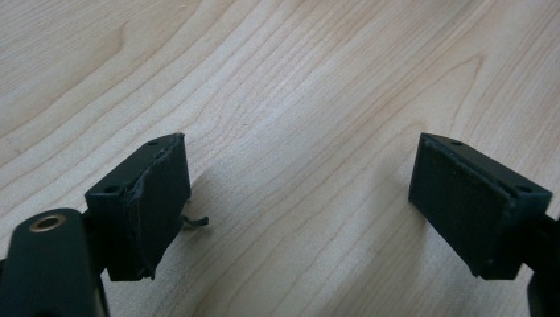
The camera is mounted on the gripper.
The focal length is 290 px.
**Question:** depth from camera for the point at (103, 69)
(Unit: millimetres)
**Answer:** 124 mm

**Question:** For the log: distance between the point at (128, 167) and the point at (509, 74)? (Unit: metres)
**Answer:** 0.153 m

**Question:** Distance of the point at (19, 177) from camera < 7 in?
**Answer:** yep

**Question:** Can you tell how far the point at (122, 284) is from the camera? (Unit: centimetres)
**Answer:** 8.8 cm

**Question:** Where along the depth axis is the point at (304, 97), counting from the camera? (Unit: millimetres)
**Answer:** 119 mm

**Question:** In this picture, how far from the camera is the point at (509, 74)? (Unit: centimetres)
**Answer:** 12.4 cm

